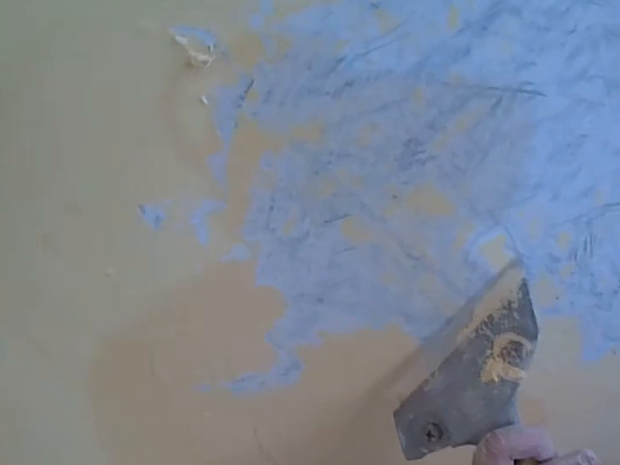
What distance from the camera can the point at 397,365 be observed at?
252 millimetres

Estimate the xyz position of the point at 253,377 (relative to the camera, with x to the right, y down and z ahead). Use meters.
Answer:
(-0.027, 0.066, 0.242)

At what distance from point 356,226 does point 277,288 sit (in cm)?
4.0

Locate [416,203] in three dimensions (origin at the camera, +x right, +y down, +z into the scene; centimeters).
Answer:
(3.9, -1.1, 19.7)

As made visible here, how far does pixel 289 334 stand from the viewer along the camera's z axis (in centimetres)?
23.0

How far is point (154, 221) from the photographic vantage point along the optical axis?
18.2 cm

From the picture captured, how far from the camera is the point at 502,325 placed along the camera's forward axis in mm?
225

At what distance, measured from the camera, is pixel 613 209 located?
21.4 centimetres

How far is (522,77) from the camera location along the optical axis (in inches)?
6.66

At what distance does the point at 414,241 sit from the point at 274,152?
0.226 ft

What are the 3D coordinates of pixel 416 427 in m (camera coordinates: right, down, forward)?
(0.050, 0.096, 0.248)

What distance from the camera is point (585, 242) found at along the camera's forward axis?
225mm

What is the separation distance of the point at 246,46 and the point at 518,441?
0.189 m

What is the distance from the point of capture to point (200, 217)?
0.186 meters

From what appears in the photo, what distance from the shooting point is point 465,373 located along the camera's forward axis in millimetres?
232
